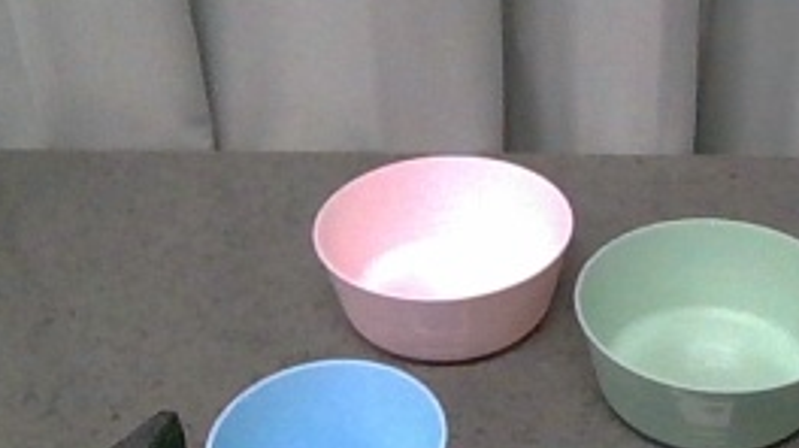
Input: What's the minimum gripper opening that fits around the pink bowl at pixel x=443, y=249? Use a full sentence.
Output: From the image, the width of the pink bowl at pixel x=443, y=249 is estimated at 4.4 inches.
